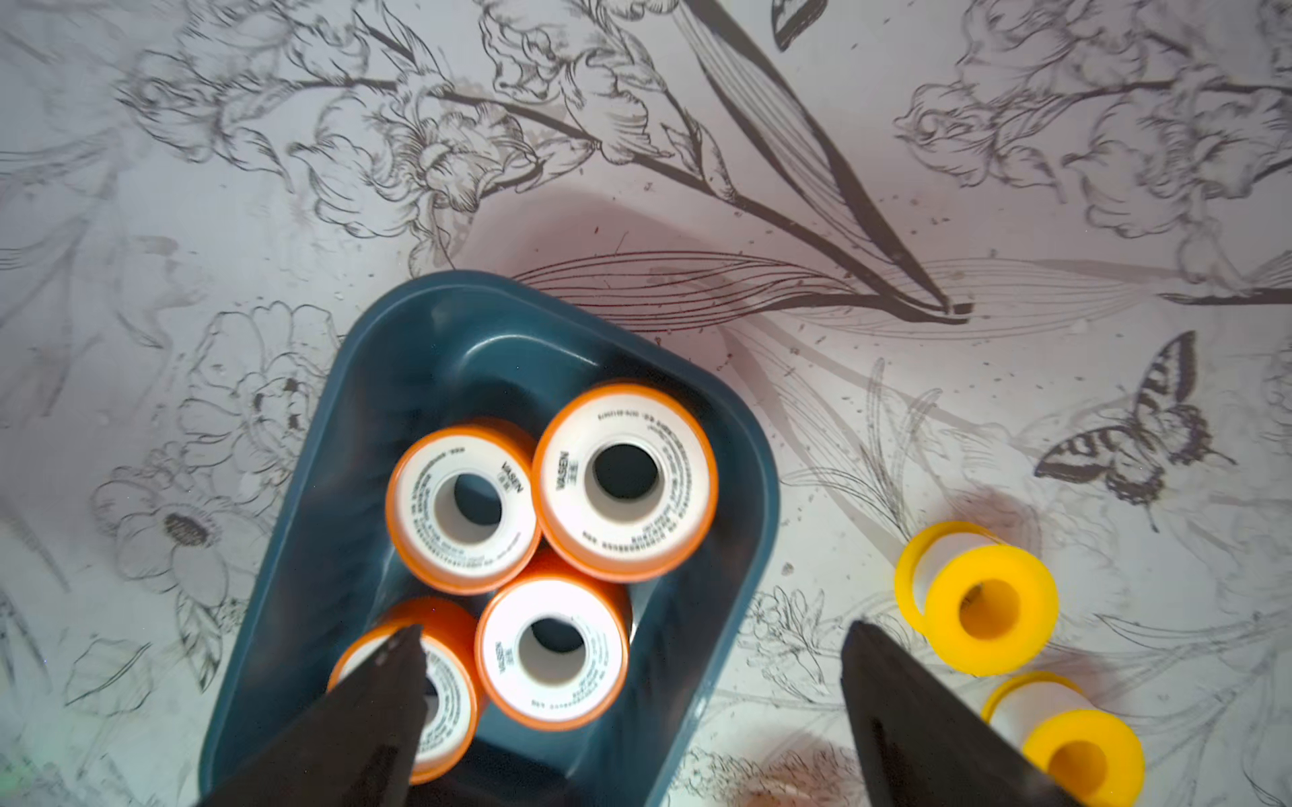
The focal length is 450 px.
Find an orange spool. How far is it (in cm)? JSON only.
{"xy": [554, 687], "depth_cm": 18.9}
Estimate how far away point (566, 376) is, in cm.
21.8
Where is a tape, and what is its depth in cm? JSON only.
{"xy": [626, 539], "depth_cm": 17.8}
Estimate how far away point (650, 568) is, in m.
0.176
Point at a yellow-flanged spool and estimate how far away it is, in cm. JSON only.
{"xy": [976, 590], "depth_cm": 20.9}
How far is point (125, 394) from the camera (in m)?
0.229
